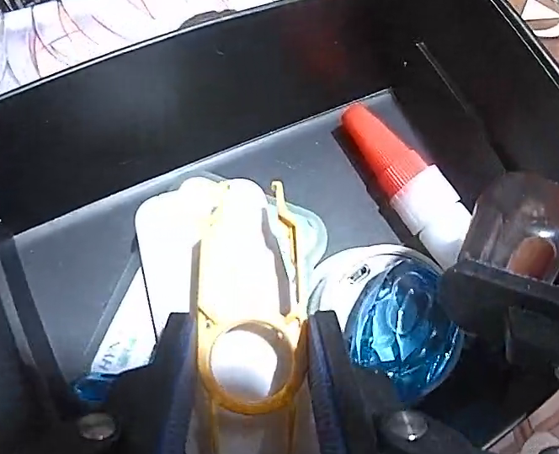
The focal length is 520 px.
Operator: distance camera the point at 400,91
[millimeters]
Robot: 201 mm
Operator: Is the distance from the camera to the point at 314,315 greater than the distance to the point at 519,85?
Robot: No
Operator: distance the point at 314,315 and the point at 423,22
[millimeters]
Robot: 119 mm
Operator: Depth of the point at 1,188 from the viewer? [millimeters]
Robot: 136 mm
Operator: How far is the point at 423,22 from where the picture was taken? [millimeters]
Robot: 175 mm
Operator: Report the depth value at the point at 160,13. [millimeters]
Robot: 208 mm
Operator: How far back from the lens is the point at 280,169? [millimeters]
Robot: 185 mm
